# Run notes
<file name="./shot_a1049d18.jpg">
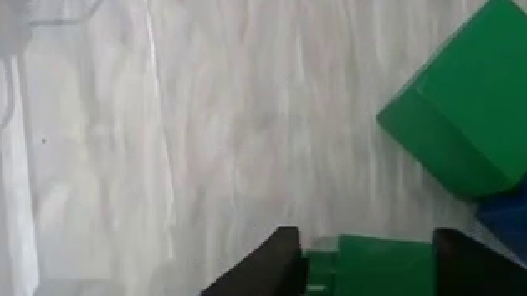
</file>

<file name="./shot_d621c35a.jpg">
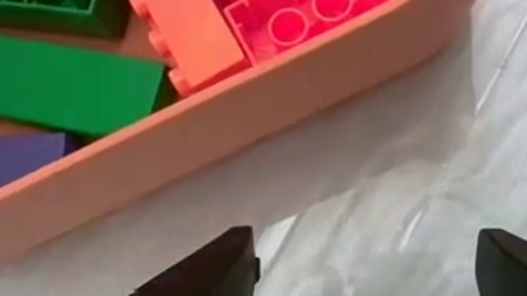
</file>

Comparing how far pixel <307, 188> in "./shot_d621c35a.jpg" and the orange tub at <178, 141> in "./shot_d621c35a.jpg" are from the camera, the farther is pixel <307, 188> in "./shot_d621c35a.jpg".
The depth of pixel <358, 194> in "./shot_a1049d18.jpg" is 13 cm.
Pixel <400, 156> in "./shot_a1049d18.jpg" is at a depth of 13 cm.
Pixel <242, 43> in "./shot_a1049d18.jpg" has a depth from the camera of 14 cm.
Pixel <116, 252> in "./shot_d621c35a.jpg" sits 20 cm from the camera.
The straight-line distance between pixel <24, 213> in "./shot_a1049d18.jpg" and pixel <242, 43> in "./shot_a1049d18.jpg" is 6 cm.
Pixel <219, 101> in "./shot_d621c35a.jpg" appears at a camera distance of 12 cm.
